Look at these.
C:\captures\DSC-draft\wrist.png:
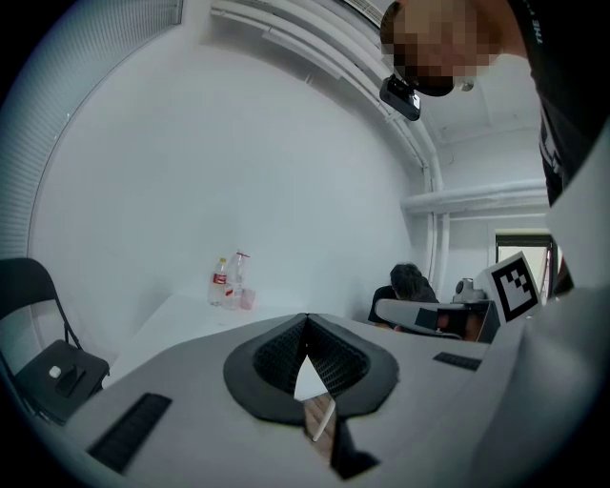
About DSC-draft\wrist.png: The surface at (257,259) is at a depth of 30.6 inches.
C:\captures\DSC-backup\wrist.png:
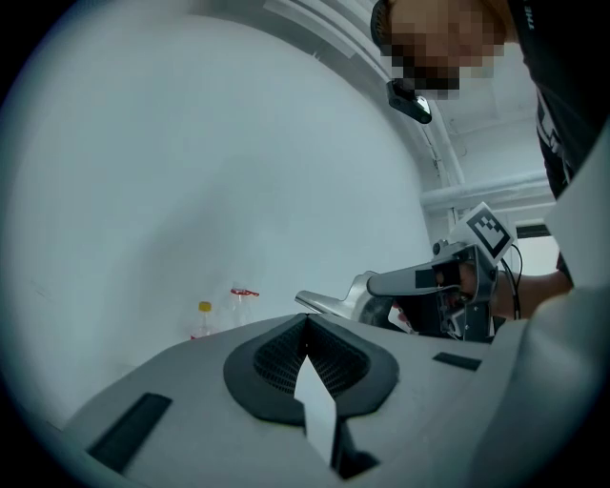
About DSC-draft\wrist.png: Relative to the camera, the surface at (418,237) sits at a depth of 72.1 inches.
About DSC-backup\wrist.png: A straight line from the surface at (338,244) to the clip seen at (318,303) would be 16.3 inches long.
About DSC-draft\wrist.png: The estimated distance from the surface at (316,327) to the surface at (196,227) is 30.1 inches.
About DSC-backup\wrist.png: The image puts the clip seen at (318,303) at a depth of 7.6 inches.
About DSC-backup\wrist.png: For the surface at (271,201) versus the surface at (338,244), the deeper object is the surface at (338,244).
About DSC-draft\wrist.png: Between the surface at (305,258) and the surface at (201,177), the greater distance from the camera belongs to the surface at (305,258).
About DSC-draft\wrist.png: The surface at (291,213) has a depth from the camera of 34.6 inches.
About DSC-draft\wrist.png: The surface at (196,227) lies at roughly 24.1 inches from the camera.
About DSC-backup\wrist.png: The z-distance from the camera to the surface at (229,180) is 14.2 inches.
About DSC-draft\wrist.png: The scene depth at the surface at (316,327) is 3.7 inches.
